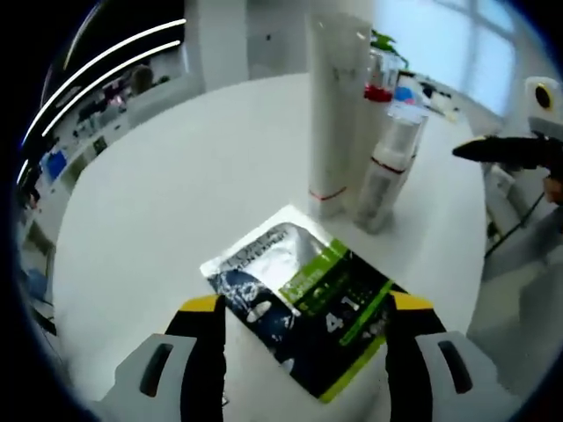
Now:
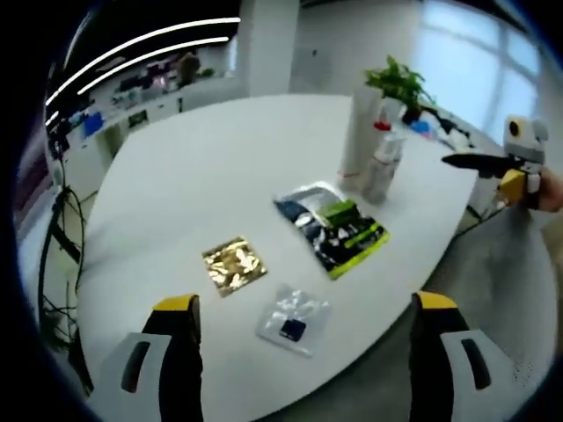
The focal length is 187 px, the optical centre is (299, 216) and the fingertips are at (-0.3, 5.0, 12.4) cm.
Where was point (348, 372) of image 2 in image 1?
out of view
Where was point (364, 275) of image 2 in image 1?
[376, 381]
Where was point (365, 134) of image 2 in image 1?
[351, 115]
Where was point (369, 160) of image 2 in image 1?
[368, 165]
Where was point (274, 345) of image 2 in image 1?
out of view
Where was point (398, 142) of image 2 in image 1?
[415, 128]
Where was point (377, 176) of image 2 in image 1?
[388, 194]
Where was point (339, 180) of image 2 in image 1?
[314, 204]
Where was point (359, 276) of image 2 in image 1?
[367, 385]
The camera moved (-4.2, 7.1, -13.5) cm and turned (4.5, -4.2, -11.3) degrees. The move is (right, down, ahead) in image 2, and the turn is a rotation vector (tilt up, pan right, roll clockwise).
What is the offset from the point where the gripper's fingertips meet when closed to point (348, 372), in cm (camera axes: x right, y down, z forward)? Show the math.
In image 1: out of view, so can't triangulate
Depth by eye ≈ 13.3 cm
Right of the camera ≈ 5.0 cm
Down from the camera ≈ 15.7 cm
From the fingertips = (right, down, depth) - fingertips = (5.0, 15.7, 13.3) - (-0.3, 5.0, 12.4) = (5.3, 10.7, 0.9) cm
If I closed now, would that point be between the fingertips? no
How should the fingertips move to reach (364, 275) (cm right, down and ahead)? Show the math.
In image 1: (376, 381)
Lens distortion: too large to triangulate
Depth by eye ≈ 21.2 cm
Right of the camera ≈ 8.1 cm
Down from the camera ≈ 7.3 cm
From the fingertips = (right, down, depth) - fingertips = (8.1, 7.3, 21.2) - (-0.3, 5.0, 12.4) = (8.4, 2.3, 8.8) cm
If I closed now, would that point be between the fingertips? no
